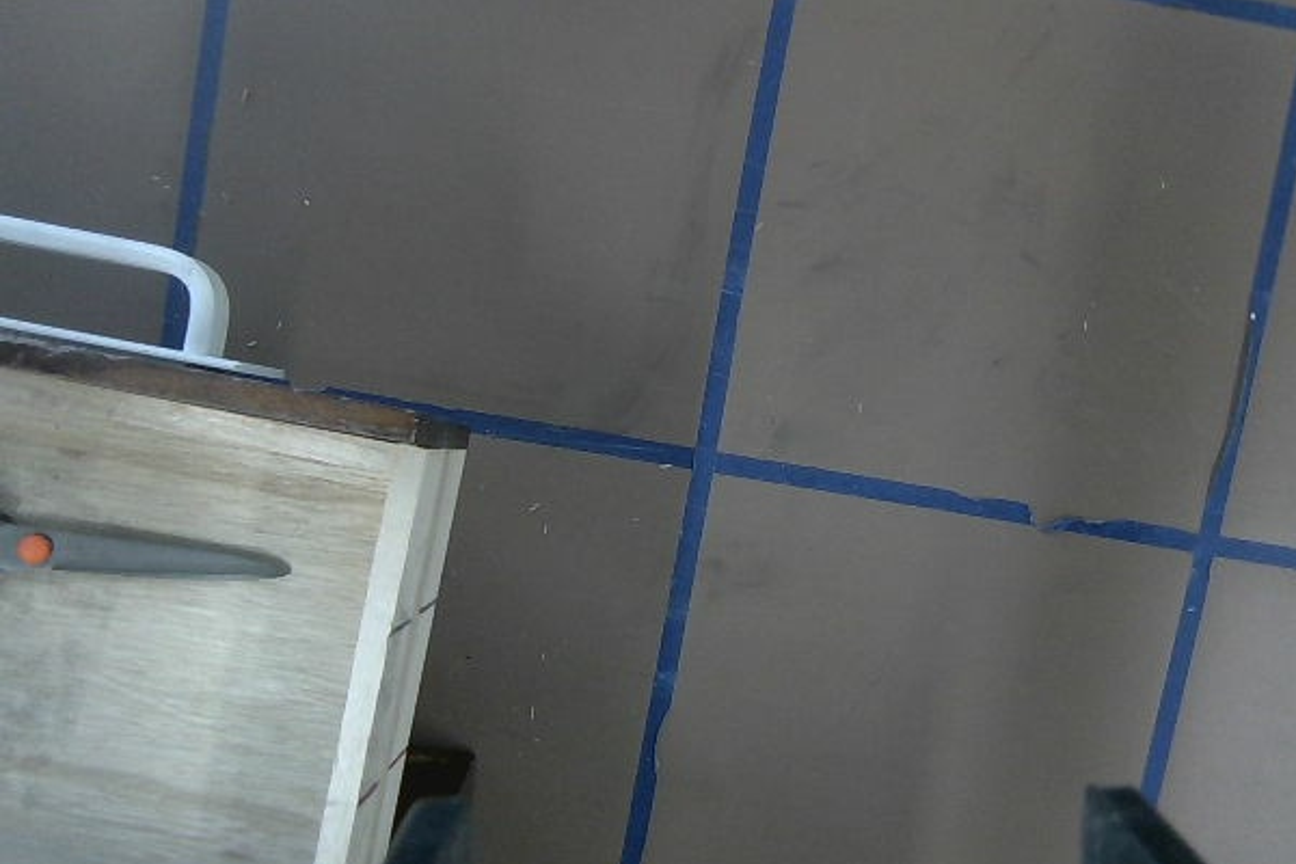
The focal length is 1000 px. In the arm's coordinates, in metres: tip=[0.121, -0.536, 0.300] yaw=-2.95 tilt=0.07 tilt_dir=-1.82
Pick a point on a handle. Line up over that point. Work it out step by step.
Handle: at (208, 301)
Where the gripper would land: (708, 550)
Offset right in the picture ≈ -0.155 m
Offset up in the picture ≈ 0.100 m
Picture right, in the arm's axes = (cos(yaw), sin(yaw)) = (cos(-2.95), sin(-2.95)) = (-0.982, -0.190)
Picture up, in the arm's axes = (-sin(yaw), cos(yaw)) = (0.190, -0.982)
Move = offset right · picture right + offset up · picture up = -0.155 · (-0.982, -0.190) + 0.100 · (0.190, -0.982) = (0.171, -0.069) m
Target = tip + move = (0.121, -0.536) + (0.171, -0.069) = (0.292, -0.605) m
Distance to move = √(0.171² + (-0.069)²) = 0.184 m
Already lined up (within 0.02 m)? 0.184 ≥ 0.02, so no
